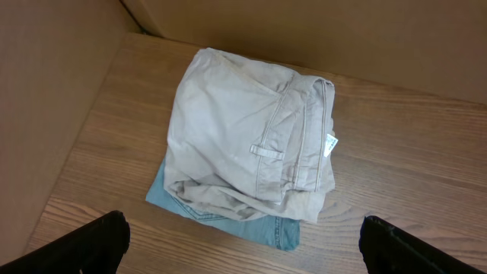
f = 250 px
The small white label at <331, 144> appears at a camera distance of 42.0 centimeters.
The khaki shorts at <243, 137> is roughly 28.0 centimeters across.
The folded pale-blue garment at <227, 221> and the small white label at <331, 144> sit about 21.4 centimeters from each other.
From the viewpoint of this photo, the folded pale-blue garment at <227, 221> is 39.8 centimeters away.
